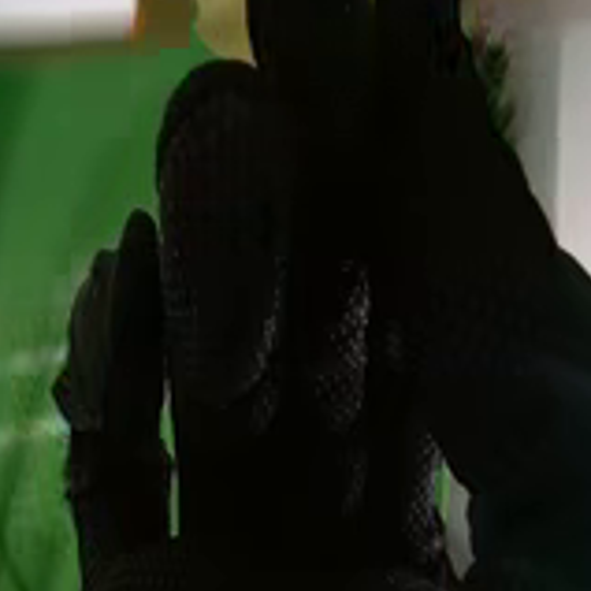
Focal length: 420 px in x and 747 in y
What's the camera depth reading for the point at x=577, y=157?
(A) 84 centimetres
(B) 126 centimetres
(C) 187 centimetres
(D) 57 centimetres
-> C
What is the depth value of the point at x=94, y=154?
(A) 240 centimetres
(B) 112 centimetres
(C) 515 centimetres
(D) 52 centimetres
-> B
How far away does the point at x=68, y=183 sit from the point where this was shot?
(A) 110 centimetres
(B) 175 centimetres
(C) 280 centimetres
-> A
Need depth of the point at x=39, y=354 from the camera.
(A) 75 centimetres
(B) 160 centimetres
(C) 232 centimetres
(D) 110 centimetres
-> D
